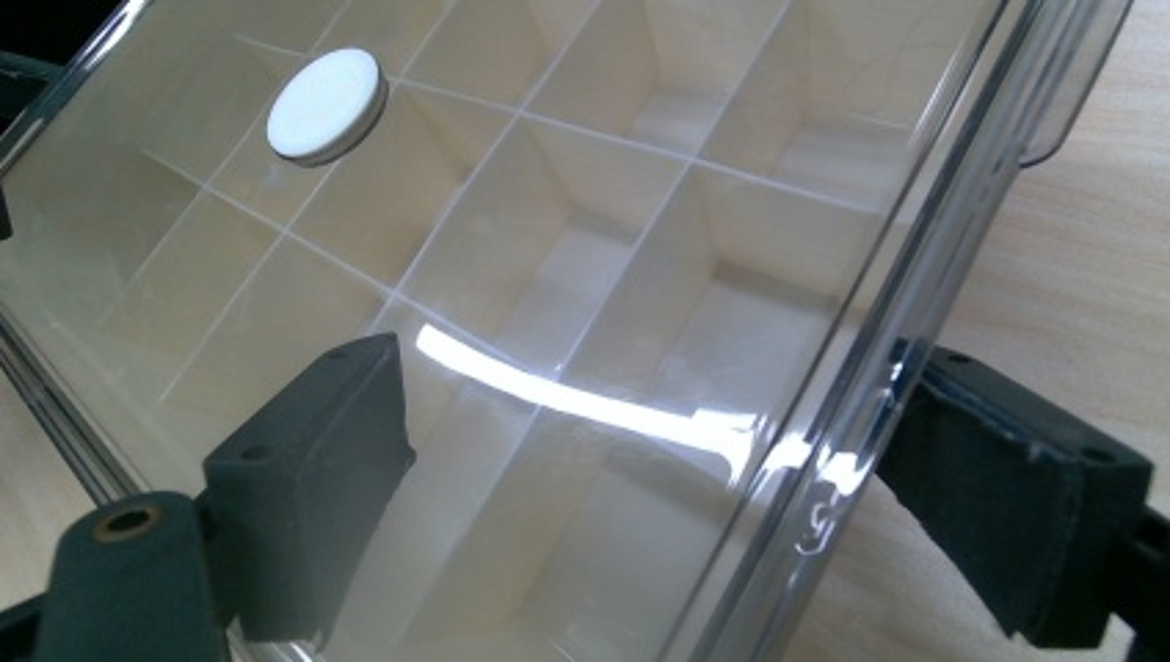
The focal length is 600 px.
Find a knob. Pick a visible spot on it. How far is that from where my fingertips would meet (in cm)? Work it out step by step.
Where the fingertips would meet: at (631, 365), depth ≈ 11.2 cm
Knob: at (326, 106), depth ≈ 15.1 cm
Ahead = object depth − fingertip depth = 15.1 − 11.2 = 3.9 cm
Right of the fingertips ≈ -7.4 cm
Down from the fingertips ≈ -6.3 cm
Straight-line distance = √(ahead² + right² + down²) = √(3.9² + (-7.4)² + (-6.3)²) = 10.5 cm
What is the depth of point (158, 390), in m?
0.196
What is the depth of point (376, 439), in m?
0.089
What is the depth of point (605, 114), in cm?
19.7
